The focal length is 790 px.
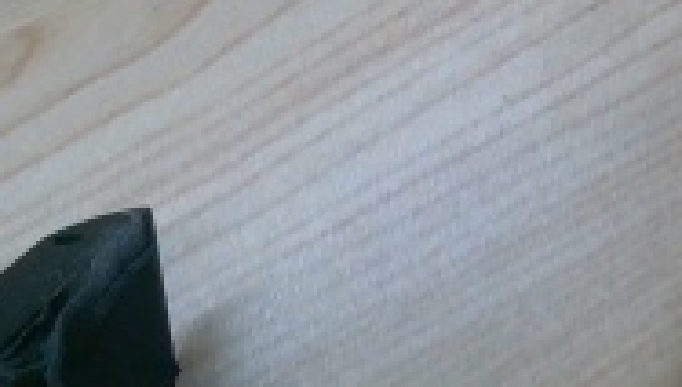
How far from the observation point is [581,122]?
115 mm

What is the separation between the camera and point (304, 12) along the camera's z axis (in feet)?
0.428

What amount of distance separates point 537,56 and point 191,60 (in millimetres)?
54

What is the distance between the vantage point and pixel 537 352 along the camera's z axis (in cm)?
9.8

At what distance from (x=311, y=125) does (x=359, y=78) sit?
1.1cm

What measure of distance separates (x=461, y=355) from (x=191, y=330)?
0.117 ft

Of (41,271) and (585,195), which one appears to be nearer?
(41,271)

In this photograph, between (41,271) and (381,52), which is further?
(381,52)

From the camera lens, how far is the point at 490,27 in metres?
0.125

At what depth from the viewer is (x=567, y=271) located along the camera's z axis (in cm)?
10.3

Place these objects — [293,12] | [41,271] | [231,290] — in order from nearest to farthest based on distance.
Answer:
[41,271], [231,290], [293,12]

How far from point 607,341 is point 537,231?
0.059 ft

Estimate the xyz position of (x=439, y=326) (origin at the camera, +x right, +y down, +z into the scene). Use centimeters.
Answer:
(1.3, 1.7, 10.2)

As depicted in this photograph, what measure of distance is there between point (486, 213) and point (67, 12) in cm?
7.6

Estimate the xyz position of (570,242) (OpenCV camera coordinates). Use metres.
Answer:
(0.032, 0.007, 0.105)

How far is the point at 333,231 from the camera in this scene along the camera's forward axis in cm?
11.0

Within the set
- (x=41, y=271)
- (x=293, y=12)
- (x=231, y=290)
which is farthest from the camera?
(x=293, y=12)

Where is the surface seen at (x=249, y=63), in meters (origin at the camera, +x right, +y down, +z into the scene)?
(-0.013, -0.020, 0.126)

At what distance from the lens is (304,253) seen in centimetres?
10.9

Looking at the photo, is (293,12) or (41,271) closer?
(41,271)

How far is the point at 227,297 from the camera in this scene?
10.7cm

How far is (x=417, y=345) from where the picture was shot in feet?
0.331
